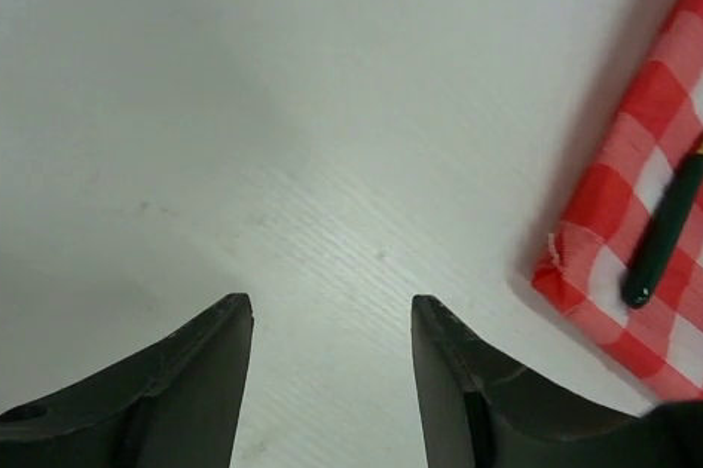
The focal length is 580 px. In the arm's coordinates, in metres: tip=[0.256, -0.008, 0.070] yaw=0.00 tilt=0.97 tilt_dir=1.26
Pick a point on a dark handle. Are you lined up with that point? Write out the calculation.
Dark handle: pixel (647, 266)
Going straight down, the gripper lands at: (267, 289)
Gap right in the image ≈ 0.166 m
Gap up in the image ≈ 0.006 m
Image right, in the arm's axes = (cos(yaw), sin(yaw)) = (cos(0.00), sin(0.00)) = (1.000, 0.000)
Image up, in the arm's axes = (-sin(yaw), cos(yaw)) = (0.000, 1.000)
Move = gap right · image right + gap up · image up = 0.166 · (1.000, 0.000) + 0.006 · (0.000, 1.000) = (0.166, 0.006) m
Goal = tip + move = (0.256, -0.008) + (0.166, 0.006) = (0.422, -0.002) m
Distance to move = √(0.166² + 0.006²) = 0.166 m
Lined up (within 0.02 m)? 0.166 ≥ 0.02, so no
